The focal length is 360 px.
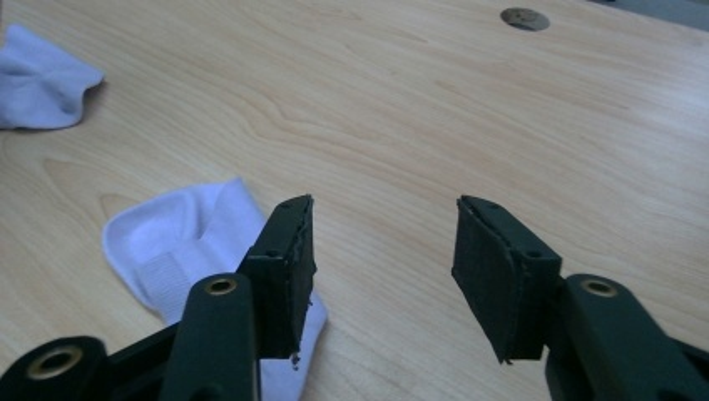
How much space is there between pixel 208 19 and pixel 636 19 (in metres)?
0.439

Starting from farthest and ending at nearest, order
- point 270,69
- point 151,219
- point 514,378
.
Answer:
point 270,69 → point 151,219 → point 514,378

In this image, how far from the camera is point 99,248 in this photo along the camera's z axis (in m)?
0.195

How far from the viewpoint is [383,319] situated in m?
0.176

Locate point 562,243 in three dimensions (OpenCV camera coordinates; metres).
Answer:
(0.119, 0.024, 0.205)

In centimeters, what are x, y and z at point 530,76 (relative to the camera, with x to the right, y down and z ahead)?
(15.1, -10.6, 30.8)

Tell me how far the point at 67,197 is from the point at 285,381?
0.568ft

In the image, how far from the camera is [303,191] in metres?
0.223

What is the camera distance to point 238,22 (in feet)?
1.144

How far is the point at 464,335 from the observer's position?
17.2 cm

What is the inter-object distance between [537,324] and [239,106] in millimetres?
253

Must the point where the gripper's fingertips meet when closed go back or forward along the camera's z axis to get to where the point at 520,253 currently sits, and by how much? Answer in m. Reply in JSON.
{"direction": "back", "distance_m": 0.041}

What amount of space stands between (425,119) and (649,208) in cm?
15.2

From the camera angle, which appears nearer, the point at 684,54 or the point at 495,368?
the point at 495,368

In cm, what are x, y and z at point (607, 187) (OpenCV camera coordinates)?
(16.4, -0.8, 23.2)

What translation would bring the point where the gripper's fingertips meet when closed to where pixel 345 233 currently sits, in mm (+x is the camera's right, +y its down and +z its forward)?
(-14, 12, 94)

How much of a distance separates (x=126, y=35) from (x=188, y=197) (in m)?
0.223

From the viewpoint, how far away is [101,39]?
324 mm

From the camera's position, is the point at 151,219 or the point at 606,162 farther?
the point at 606,162

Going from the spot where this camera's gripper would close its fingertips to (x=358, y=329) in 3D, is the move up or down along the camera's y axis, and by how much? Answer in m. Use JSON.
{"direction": "down", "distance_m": 0.055}

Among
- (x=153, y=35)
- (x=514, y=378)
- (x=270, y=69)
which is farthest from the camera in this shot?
(x=153, y=35)

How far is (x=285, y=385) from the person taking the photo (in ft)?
0.507

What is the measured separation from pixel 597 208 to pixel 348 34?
0.829 ft

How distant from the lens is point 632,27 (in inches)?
14.43

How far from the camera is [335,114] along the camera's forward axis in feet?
0.883

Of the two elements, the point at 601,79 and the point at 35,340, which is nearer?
the point at 35,340

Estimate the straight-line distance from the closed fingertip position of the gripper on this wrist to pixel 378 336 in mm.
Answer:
82
